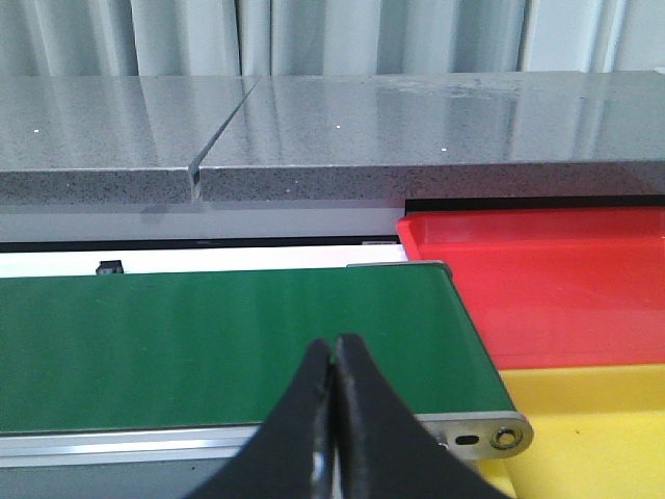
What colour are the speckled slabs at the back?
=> The speckled slabs are grey.
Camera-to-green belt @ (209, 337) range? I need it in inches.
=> ~12.3 inches
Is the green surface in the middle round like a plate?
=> No, it is flat with straight edges, not round.
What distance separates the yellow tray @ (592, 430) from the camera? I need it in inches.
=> ~12.9 inches
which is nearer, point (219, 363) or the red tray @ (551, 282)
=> Point (219, 363)
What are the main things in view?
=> Green conveyor belt, red tray, yellow tray, speckled grey slabs, dark gripper fingers
